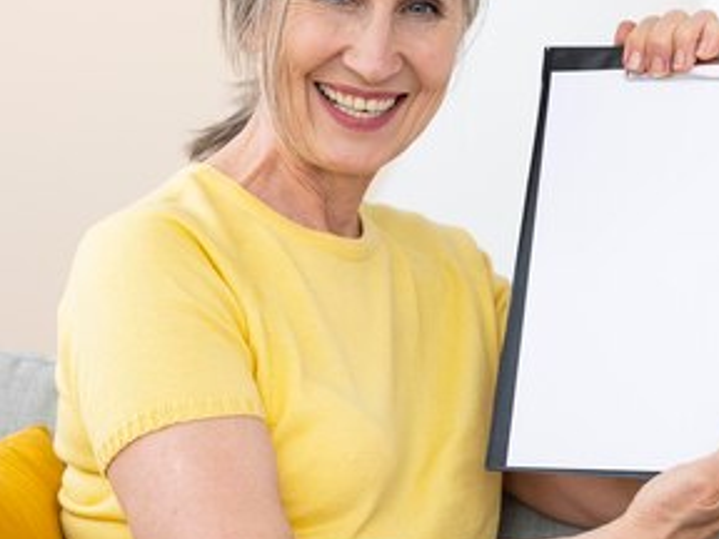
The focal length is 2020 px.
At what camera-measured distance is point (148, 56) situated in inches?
144

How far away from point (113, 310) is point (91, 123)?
82.9 inches

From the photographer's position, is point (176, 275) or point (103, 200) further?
point (103, 200)

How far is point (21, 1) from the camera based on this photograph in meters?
3.69

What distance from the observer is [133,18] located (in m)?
3.67

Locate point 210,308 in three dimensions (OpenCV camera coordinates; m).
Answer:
(-0.12, 0.03, 1.64)

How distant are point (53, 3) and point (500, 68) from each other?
2.68ft

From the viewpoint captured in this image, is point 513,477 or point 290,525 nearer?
point 290,525

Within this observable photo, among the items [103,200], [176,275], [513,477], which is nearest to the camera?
[176,275]

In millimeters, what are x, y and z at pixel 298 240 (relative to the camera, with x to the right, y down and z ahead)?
(-53, -25, 1782)

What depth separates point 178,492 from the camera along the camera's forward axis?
5.05 feet

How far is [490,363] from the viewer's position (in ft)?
6.19

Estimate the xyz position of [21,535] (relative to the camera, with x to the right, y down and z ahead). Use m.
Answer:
(-0.27, 0.21, 1.65)

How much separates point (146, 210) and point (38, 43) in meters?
2.06

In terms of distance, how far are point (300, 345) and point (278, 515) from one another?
0.20 metres

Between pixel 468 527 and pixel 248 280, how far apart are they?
0.30 metres

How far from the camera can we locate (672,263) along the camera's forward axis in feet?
5.77

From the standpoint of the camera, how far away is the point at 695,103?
5.88ft

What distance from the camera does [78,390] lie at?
1.65 metres

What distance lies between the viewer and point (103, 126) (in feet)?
12.1

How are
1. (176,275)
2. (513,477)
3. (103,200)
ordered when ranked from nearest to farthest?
(176,275)
(513,477)
(103,200)

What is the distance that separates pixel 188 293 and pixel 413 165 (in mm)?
1974

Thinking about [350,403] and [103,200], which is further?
[103,200]
